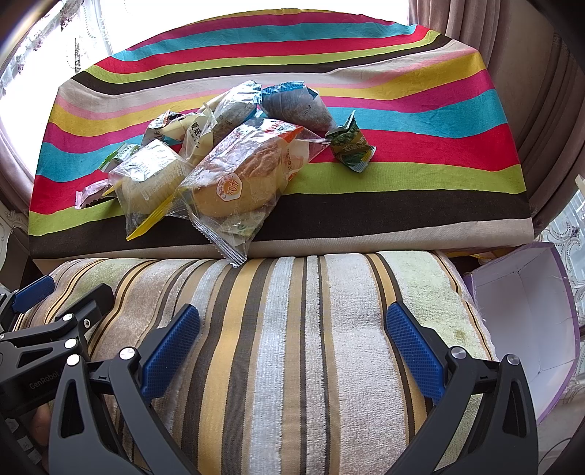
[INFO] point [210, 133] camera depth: 0.189 m.
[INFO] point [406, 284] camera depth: 0.122 m.
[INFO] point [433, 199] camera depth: 0.196 m.
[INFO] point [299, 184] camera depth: 0.203 m.
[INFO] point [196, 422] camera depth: 0.061 m.
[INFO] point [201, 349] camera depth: 0.093 m.
